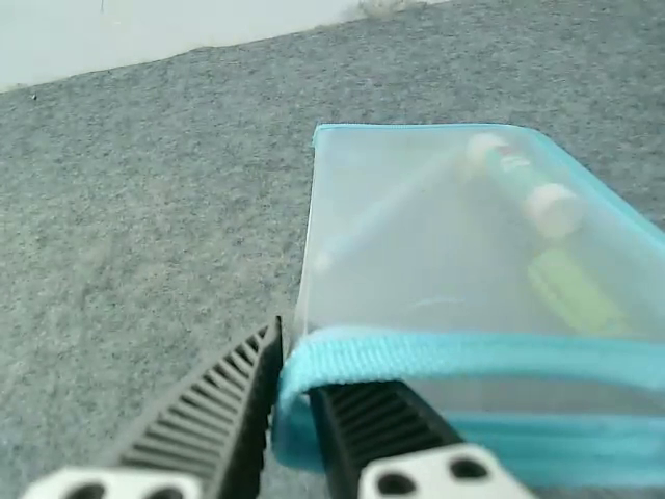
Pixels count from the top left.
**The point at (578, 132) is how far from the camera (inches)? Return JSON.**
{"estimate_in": 10.9}

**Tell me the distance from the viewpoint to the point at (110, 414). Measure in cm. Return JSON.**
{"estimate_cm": 20.5}

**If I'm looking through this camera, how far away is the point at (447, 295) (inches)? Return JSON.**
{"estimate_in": 8.0}

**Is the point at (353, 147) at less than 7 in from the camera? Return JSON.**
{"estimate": false}

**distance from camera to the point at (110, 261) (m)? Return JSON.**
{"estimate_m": 0.265}

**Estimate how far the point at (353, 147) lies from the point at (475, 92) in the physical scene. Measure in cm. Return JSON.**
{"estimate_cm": 10.4}

